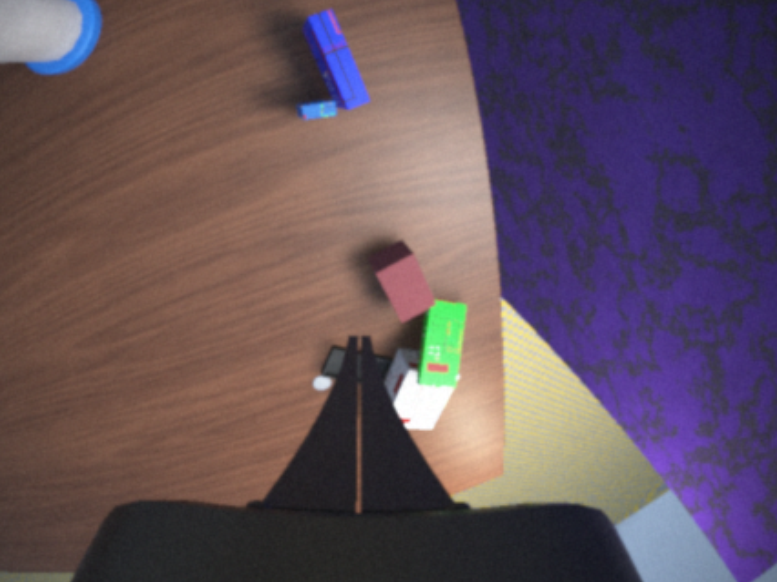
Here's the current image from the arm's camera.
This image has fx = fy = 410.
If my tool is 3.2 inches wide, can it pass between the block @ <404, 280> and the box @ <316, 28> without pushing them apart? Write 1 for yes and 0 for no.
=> 1
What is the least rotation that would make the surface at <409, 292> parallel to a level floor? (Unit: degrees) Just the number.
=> 0
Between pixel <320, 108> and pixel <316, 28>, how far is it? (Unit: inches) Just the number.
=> 2.7
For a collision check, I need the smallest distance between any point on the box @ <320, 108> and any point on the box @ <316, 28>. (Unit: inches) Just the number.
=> 0.3
